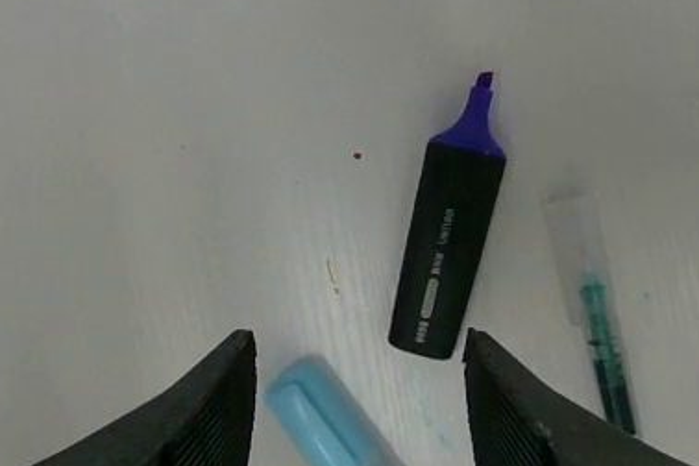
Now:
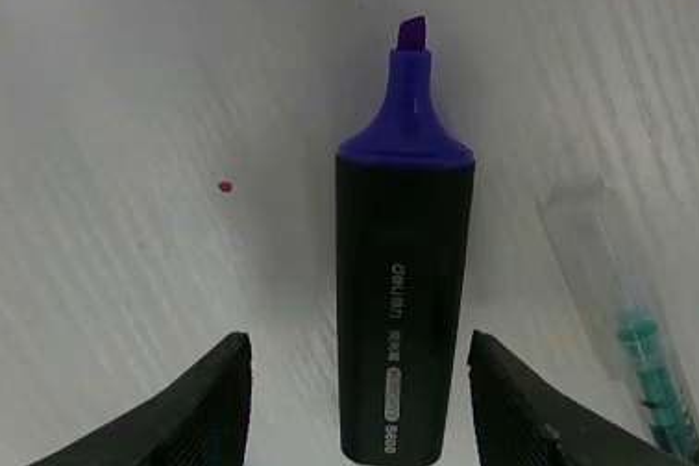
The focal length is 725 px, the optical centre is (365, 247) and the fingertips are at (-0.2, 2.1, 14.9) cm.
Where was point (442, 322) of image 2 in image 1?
[470, 255]
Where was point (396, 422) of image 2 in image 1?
[428, 319]
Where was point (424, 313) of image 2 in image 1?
[461, 244]
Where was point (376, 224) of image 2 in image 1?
[443, 182]
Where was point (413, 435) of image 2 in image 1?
[436, 331]
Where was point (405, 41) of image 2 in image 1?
[481, 82]
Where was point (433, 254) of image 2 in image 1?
[473, 209]
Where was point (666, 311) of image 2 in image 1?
[613, 283]
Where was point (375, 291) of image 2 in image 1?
[432, 228]
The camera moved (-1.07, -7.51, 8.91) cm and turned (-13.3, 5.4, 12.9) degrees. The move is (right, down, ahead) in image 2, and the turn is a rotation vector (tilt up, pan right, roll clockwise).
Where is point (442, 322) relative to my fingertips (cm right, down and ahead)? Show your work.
Same point in image 1: (470, 255)
Lens distortion: small
Without the rotation = (470, 255) rotated by (13.3, -5.4, -12.9) degrees = (383, 69)
Disparity in y = 69 - 322 = -253 px
Pixels from centre = 69 - 247 = -178 px
Depth = (focal length * move down - pixels from centre * move ahead) / disparity = (725 * (-7.51) - (-178) * 8.91) / (-253) = (-5444.75 - (-1585.98)) / (-253) = -3858.77 / (-253) = 15.3 cm
Right of the camera = (x - centre x) * depth / focal length = (442 - 365) * 15.3 / 725 = 1.6 cm
Down from the camera = (y - centre y) * depth / focal length = (322 - 247) * 15.3 / 725 = 1.6 cm
From the fingertips = (right, down, depth) - fingertips = (1.6, 1.6, 15.3) - (-0.2, 2.1, 14.9) = (1.8, -0.5, 0.4) cm
Between the fingers? maybe
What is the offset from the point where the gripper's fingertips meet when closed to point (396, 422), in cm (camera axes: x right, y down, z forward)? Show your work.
Same point in image 1: (428, 319)
Lens distortion: small
Without the rotation = (428, 319) rotated by (13.3, -5.4, -12.9) degrees = (355, 143)
Disparity in y = 143 - 422 = -279 px
Pixels from centre = 143 - 247 = -104 px
Depth = (focal length * move down - pixels from centre * move ahead) / disparity = (725 * (-7.51) - (-104) * 8.91) / (-279) = (-5444.75 - (-926.64)) / (-279) = -4518.11 / (-279) = 16.2 cm
Right of the camera = (x - centre x) * depth / focal length = (396 - 365) * 16.2 / 725 = 0.7 cm
Down from the camera = (y - centre y) * depth / focal length = (422 - 247) * 16.2 / 725 = 3.9 cm
From the fingertips = (right, down, depth) - fingertips = (0.7, 3.9, 16.2) - (-0.2, 2.1, 14.9) = (0.9, 1.8, 1.3) cm
Between the fingers? no
